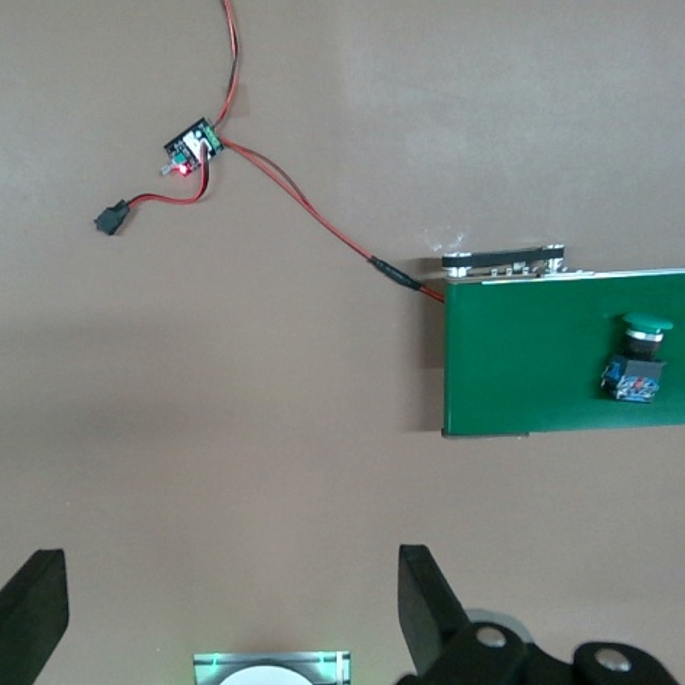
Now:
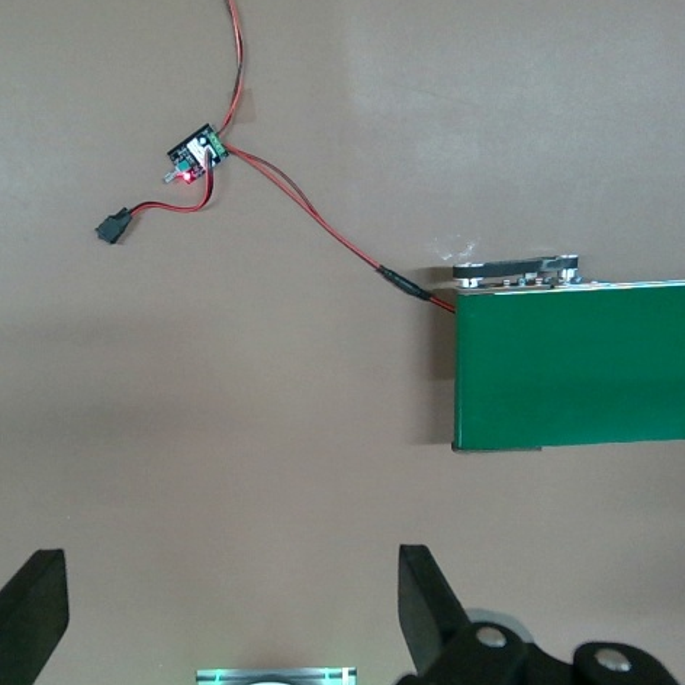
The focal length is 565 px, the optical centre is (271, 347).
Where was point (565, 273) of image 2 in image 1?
[551, 263]
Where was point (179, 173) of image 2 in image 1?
[175, 166]
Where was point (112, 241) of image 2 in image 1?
[110, 233]
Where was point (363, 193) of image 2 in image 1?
[355, 185]
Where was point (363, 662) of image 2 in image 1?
[358, 647]
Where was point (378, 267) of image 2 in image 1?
[369, 258]
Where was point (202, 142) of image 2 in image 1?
[198, 136]
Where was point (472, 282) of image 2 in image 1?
[460, 271]
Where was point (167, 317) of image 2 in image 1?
[164, 306]
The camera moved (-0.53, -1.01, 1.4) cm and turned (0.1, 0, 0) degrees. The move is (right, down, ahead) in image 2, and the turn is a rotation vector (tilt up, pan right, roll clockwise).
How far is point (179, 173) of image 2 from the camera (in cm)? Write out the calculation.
In image 1: (175, 166)
Lens distortion: small
Without the rotation = (175, 166) rotated by (-0.1, 0, 0) degrees = (175, 167)
Parallax in y = 167 - 173 = -6 px, too small to triangulate
Estimated depth ~ 53.9 cm
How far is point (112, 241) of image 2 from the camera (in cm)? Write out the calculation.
In image 1: (110, 233)
Lens distortion: small
Without the rotation = (110, 233) rotated by (-0.1, 0, 0) degrees = (110, 234)
Parallax in y = 234 - 241 = -7 px, too small to triangulate
Estimated depth ~ 56.0 cm
